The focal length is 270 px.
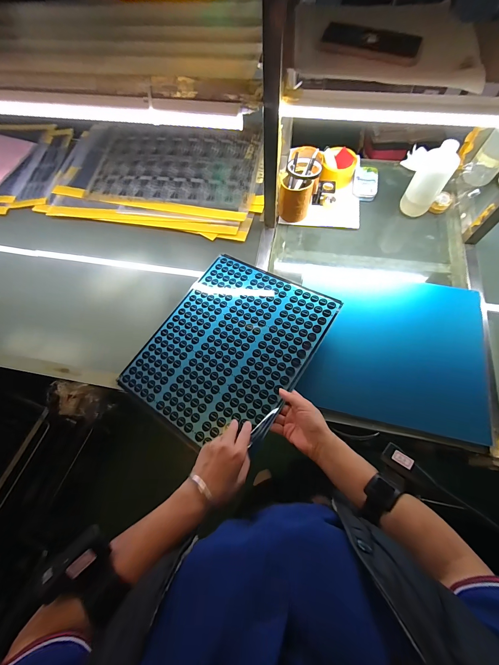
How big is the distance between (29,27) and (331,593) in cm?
135.0

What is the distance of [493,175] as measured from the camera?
2.518 feet

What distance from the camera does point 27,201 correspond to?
85.2 cm

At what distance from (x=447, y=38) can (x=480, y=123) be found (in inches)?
14.98

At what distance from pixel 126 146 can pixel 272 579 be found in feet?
3.77

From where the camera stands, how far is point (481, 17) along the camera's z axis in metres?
1.18

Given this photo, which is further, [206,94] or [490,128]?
[490,128]

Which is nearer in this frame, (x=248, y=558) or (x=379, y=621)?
(x=379, y=621)

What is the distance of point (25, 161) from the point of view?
0.93 metres

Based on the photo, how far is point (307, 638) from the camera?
178 mm

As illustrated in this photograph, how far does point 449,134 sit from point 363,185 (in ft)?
3.10

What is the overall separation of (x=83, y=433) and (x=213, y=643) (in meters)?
1.20

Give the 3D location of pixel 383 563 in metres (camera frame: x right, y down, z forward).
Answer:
(0.103, 0.178, 0.209)

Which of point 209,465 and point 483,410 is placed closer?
point 209,465

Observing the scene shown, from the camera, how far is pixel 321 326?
0.57 m

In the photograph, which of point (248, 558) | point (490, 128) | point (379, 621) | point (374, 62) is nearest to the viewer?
point (379, 621)

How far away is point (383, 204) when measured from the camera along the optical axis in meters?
0.77

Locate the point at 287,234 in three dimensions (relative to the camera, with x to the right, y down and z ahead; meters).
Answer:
(0.105, -0.275, 0.760)

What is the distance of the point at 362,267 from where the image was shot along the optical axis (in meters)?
0.69

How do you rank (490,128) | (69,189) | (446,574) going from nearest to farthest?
(446,574) → (490,128) → (69,189)

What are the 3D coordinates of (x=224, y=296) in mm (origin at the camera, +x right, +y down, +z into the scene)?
(-61, -87, 660)

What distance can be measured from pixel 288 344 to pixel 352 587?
1.311ft

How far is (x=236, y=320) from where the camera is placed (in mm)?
621
